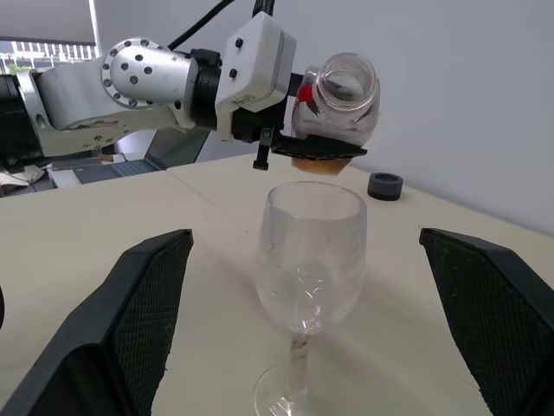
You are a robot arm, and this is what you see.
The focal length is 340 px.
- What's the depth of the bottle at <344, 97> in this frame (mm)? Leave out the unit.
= 220
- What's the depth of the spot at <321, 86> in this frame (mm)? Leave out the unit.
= 218
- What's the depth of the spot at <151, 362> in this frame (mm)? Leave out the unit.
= 71
